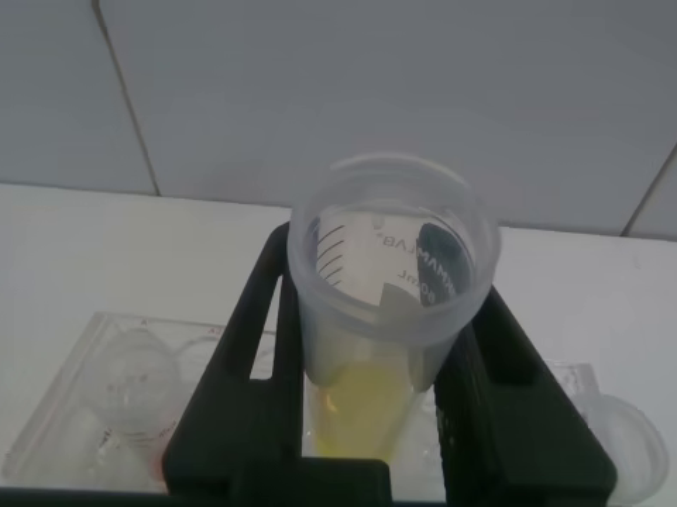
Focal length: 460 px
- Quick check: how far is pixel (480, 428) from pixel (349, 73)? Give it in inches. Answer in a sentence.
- The vector from pixel (480, 428) to pixel (349, 73) has a length of 11.0 inches.
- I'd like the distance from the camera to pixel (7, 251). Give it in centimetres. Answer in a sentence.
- In this image, the depth of pixel (7, 251) is roughly 34.8 centimetres.
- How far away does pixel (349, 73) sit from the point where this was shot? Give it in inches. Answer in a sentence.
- In this image, the depth of pixel (349, 73) is roughly 12.2 inches.
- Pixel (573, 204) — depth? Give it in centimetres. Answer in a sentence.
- In this image, the depth of pixel (573, 204) is roughly 36.1 centimetres.
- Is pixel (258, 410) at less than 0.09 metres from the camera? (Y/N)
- Y
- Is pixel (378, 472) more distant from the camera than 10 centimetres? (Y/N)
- N
